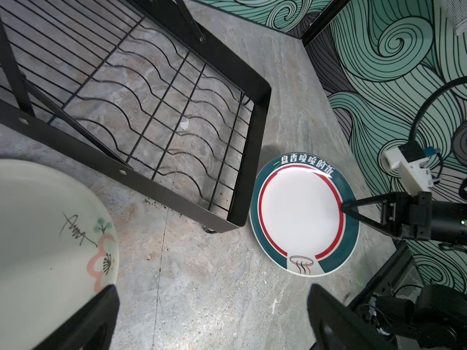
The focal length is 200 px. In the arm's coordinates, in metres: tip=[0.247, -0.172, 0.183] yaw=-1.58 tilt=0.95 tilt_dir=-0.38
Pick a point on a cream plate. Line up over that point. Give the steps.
Cream plate: at (12, 227)
Where the gripper would land: (144, 278)
Gap right in the image ≈ -0.134 m
Gap up in the image ≈ 0.048 m
Image right, in the arm's axes = (cos(yaw), sin(yaw)) = (cos(-1.58), sin(-1.58)) = (-0.009, -1.000)
Image up, in the arm's axes = (-sin(yaw), cos(yaw)) = (1.000, -0.009)
Move = gap right × image right + gap up × image up = -0.134 × (-0.009, -1.000) + 0.048 × (1.000, -0.009) = (0.049, 0.134) m
New position = tip + move = (0.247, -0.172) + (0.049, 0.134) = (0.296, -0.038) m
Distance to move = √(0.049² + 0.134²) = 0.143 m
Already lined up (within 0.02 m)? 0.143 ≥ 0.02, so no
